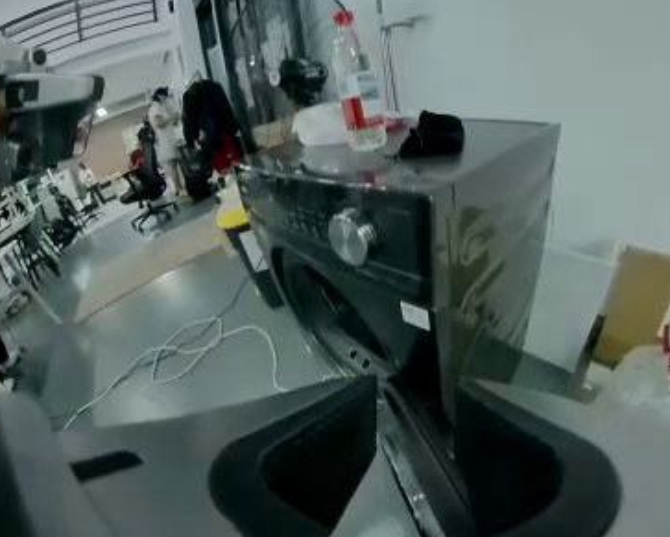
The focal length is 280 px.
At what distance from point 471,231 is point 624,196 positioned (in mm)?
722

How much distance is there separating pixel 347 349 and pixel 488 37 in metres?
1.037

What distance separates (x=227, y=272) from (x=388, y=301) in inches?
74.18

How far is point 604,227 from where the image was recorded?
0.604m

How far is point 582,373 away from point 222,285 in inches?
80.44

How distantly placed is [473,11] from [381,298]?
934 millimetres

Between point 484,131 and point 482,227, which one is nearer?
point 482,227

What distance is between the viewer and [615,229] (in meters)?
0.575

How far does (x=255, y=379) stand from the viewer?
122.2 centimetres

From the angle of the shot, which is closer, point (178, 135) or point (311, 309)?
point (311, 309)

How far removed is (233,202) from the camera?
1414mm

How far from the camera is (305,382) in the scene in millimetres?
1142

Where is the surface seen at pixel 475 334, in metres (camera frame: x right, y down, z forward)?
(0.216, 0.110, 0.400)

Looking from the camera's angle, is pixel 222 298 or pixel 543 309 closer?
pixel 543 309

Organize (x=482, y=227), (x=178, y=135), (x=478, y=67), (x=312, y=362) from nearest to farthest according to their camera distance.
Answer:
(x=482, y=227), (x=478, y=67), (x=312, y=362), (x=178, y=135)

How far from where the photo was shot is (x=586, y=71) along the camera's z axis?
44.0 cm

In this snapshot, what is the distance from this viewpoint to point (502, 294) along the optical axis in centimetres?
42.9

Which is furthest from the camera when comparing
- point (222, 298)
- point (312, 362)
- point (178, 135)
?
point (178, 135)

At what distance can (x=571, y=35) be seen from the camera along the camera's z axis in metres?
0.421

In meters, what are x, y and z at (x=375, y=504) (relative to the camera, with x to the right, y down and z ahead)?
(0.078, 0.720, 0.720)

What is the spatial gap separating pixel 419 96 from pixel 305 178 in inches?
33.42

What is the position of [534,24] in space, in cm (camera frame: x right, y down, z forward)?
(50.9, -69.6, 48.2)

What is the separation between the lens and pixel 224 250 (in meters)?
2.363
